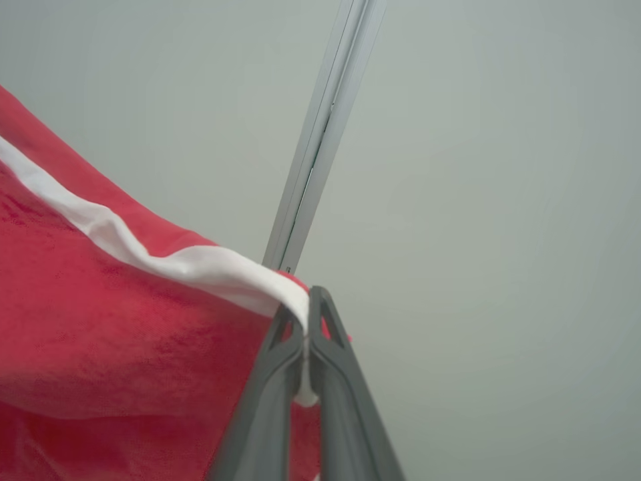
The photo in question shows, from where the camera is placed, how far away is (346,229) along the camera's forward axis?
619 mm

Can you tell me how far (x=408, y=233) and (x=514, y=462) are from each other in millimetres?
481

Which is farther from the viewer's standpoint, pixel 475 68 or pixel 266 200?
pixel 266 200

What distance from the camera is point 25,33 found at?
0.692m

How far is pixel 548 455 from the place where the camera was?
0.587 m

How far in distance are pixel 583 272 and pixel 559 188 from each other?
0.475 ft

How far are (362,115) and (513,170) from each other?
26.1 cm

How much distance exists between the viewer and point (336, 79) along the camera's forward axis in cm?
58.5

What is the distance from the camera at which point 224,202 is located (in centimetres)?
66.0

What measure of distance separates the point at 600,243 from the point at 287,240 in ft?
1.713

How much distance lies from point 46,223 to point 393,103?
21.31 inches

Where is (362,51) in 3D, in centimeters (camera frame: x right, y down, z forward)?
(6.6, -30.5, 56.3)

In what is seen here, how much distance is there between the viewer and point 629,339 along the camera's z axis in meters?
0.544

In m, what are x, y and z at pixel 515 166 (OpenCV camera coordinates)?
(0.310, -0.117, 0.552)

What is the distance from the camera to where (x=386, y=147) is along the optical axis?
58.9 cm

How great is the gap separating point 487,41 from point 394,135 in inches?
7.31

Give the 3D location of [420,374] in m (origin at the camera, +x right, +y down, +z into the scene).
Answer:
(0.190, 0.255, 0.620)

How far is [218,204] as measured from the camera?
0.662 metres

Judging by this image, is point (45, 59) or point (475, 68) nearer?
point (475, 68)

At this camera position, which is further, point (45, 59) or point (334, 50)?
point (45, 59)

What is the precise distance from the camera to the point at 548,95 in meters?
0.525
